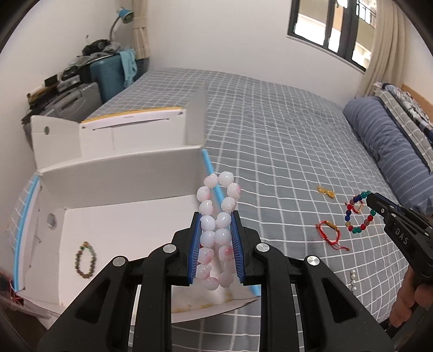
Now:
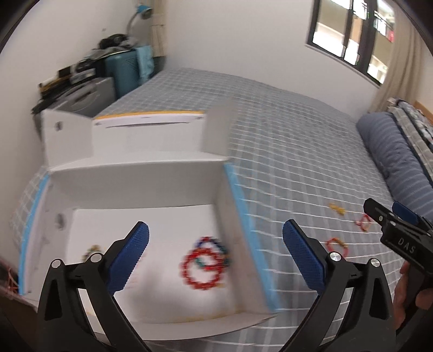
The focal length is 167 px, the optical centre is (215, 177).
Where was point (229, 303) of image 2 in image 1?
[217, 292]
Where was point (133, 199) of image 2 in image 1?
[118, 193]
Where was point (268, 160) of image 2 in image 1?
[252, 149]
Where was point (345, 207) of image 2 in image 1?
[335, 190]
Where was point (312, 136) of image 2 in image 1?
[297, 124]
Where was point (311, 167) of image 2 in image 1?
[298, 153]
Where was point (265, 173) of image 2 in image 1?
[249, 162]
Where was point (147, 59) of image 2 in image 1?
[131, 62]
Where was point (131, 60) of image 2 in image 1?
[114, 64]
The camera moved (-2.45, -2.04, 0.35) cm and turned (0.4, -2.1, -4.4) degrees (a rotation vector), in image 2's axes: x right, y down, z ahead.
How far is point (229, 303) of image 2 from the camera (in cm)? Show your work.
In image 1: (217, 292)
Lens distortion: too large to triangulate
Depth: about 20.8 cm
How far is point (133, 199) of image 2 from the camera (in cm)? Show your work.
In image 1: (118, 193)
Lens distortion: too large to triangulate
Depth: about 28.2 cm
